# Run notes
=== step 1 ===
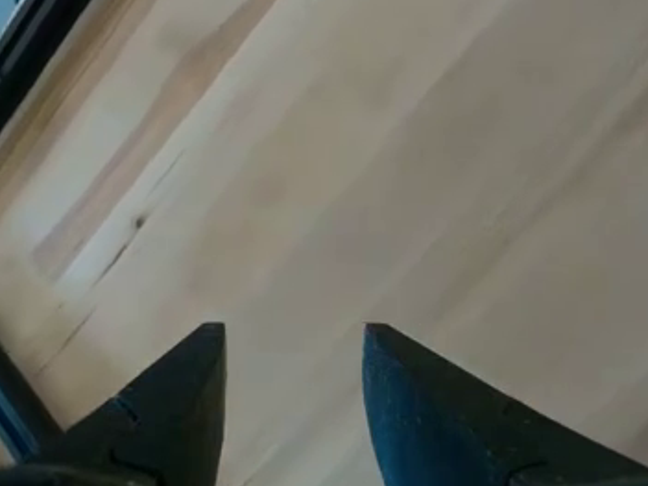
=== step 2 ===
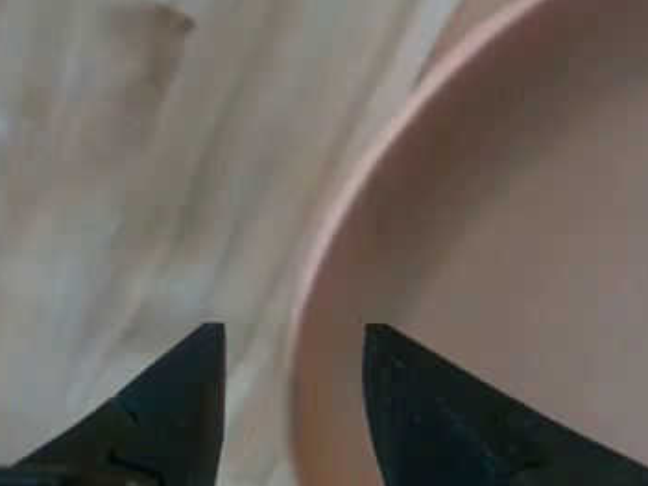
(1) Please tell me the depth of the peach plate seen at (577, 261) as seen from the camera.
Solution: Around 5.8 in.
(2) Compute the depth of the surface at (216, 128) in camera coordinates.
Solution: Around 4.9 in.
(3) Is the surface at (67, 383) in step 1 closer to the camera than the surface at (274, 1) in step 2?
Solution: No.
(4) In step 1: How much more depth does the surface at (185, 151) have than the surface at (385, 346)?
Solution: Around 8.0 in.
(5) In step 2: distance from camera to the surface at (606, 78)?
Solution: Around 5.1 in.
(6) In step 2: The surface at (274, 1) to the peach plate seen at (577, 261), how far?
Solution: Around 3.6 in.
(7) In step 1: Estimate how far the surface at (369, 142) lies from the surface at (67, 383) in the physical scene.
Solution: Around 8.1 in.
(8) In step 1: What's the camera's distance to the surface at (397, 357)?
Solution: Around 3.6 in.
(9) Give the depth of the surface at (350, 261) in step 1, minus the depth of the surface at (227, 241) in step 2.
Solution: 5.5 in.
